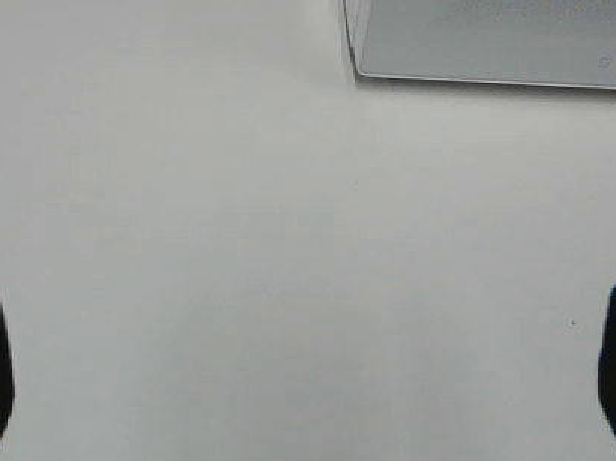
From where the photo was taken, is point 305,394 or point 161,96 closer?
point 305,394

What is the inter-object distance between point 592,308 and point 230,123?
0.796ft

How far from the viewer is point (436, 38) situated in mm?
469

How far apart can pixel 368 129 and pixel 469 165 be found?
6.9 cm

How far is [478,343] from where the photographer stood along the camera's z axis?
0.397 metres

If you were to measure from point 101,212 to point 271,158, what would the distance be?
108mm

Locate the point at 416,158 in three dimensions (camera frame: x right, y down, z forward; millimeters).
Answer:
(70, -46, 471)

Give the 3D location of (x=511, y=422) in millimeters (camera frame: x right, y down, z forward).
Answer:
(98, 92, 373)

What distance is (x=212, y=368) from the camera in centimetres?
37.6

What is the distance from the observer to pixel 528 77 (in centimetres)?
50.0

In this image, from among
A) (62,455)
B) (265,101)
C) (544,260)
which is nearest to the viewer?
(62,455)

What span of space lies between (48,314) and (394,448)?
18.3 centimetres

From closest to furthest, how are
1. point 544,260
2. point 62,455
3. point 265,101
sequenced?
point 62,455 < point 544,260 < point 265,101

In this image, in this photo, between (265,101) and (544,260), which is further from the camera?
(265,101)

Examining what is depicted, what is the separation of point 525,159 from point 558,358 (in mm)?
137

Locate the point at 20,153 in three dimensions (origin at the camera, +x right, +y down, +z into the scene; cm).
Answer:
(-17.5, -4.7, 45.1)

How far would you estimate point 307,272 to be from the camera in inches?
16.32

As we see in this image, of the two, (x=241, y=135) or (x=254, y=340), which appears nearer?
(x=254, y=340)

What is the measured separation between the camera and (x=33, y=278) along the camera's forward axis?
0.399 m

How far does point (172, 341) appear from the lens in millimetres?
383

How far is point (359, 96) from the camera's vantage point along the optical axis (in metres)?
0.503

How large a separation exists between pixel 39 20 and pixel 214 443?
341 millimetres

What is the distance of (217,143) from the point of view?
468 millimetres
